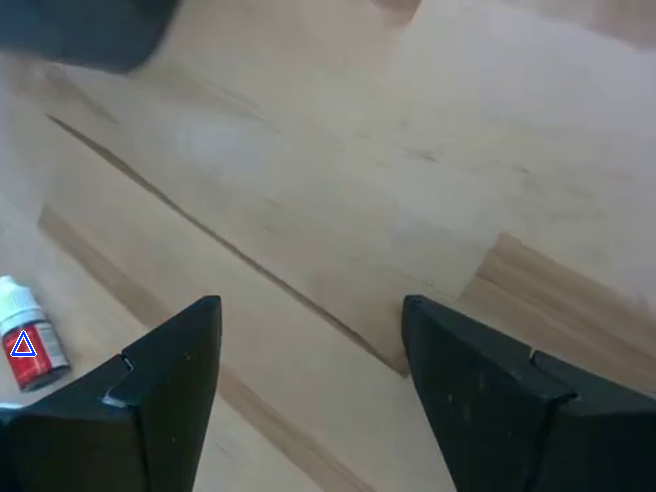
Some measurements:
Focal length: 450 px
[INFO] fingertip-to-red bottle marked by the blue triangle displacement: 11 cm left, 4 cm down, 5 cm forward
